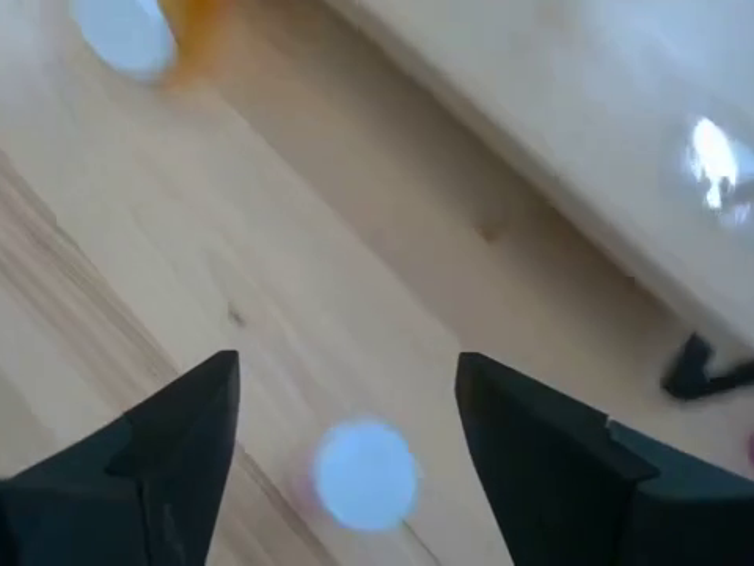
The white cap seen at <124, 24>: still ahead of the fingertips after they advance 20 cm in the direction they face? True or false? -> False
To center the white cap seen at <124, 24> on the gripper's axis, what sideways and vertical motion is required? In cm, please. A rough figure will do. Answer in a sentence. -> It's 9 cm left and 8 cm up.
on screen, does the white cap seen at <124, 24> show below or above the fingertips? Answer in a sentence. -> The white cap seen at <124, 24> appears above the fingertips in the image.
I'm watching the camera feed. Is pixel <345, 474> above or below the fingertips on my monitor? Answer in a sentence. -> In the shot, pixel <345, 474> is below the fingertips.
